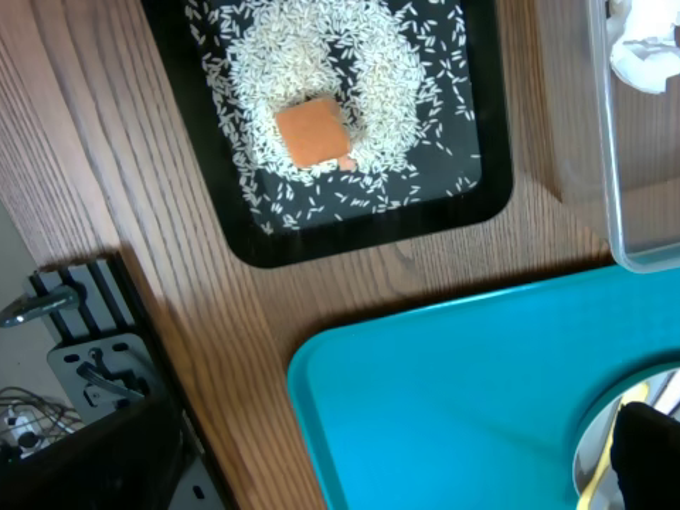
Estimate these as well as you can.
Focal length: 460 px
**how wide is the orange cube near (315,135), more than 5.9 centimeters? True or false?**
False.

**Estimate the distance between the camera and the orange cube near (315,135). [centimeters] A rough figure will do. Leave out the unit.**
28

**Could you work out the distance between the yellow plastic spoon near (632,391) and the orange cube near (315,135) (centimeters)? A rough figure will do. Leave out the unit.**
34

